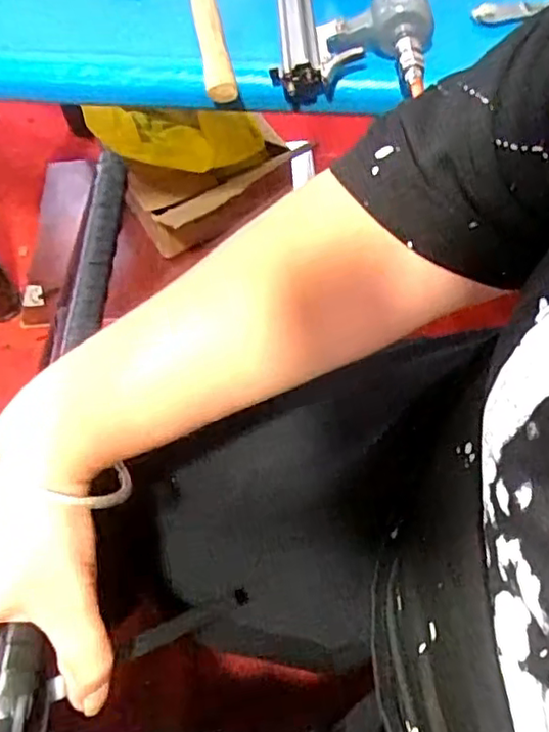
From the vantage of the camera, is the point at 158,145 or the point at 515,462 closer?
the point at 515,462

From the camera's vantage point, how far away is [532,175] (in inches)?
9.69

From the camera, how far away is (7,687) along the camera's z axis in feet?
0.901

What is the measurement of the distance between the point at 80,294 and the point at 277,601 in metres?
0.218

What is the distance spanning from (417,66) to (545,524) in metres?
0.423

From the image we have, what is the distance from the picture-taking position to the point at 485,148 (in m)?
0.254

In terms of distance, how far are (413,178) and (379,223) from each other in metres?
0.024

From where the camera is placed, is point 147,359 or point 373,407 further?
point 373,407

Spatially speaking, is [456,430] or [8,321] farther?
[8,321]

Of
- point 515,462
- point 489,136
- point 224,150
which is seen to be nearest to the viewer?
point 515,462

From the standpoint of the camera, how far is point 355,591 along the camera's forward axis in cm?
39.0

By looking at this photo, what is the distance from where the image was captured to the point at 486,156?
25.5 centimetres

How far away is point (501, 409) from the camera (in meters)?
0.236

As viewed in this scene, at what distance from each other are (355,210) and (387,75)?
353 mm

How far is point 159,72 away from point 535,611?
1.809 feet

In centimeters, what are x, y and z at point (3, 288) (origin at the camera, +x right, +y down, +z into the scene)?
(-42.8, -12.5, 104.3)

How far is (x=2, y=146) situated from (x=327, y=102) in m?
0.903

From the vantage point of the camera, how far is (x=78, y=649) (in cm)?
27.4

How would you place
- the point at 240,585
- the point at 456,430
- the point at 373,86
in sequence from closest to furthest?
the point at 456,430 → the point at 240,585 → the point at 373,86

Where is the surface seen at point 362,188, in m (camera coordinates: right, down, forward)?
(0.040, -0.080, 0.279)

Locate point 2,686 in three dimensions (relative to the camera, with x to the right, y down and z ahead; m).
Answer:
(-0.108, 0.128, 0.274)

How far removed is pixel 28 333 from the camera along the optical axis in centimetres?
106.9

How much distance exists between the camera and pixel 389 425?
0.372 metres
